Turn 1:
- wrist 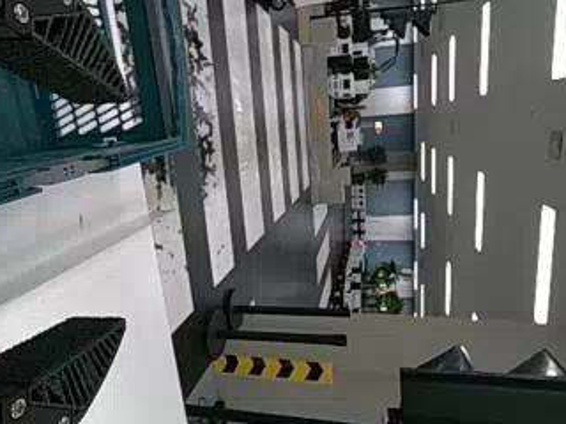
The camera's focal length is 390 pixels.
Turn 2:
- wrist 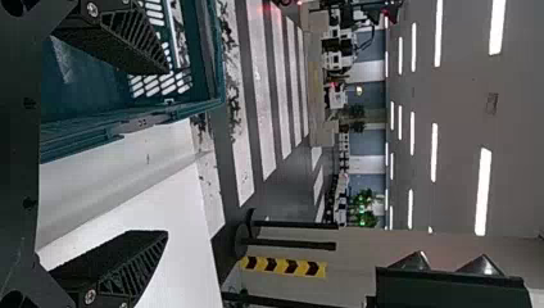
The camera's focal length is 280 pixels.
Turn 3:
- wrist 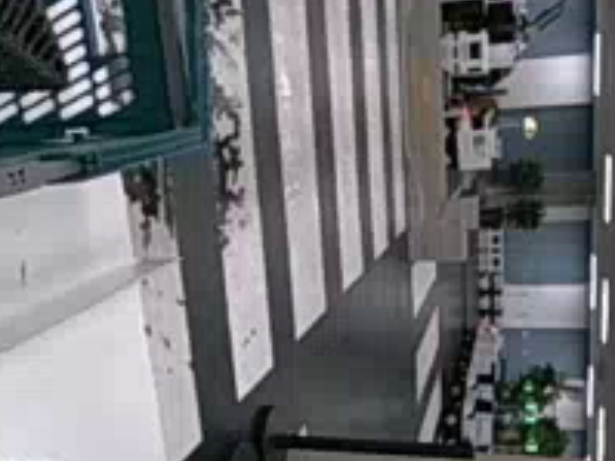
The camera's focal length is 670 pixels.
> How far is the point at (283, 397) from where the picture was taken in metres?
3.11 m
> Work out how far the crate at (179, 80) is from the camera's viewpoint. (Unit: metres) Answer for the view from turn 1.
0.36 m
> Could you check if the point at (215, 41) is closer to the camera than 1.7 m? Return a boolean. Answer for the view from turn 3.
false
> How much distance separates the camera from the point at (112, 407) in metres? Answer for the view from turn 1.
0.48 m
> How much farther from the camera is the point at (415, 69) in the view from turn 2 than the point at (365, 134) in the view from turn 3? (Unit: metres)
2.52 m
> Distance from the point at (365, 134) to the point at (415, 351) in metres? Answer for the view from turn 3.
2.94 m
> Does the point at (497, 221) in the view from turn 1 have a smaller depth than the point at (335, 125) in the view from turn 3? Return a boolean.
false
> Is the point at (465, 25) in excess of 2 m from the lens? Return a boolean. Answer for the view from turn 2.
true
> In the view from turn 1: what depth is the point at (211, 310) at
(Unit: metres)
2.58 m
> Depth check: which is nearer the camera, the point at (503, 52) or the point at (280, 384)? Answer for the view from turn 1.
the point at (280, 384)
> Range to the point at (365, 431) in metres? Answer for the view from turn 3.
4.74 m
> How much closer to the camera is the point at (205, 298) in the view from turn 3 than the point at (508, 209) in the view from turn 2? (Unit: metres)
0.65 m
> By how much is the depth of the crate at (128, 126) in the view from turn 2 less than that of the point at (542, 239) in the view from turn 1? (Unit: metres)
3.57 m
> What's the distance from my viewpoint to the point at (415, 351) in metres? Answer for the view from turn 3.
6.95 m
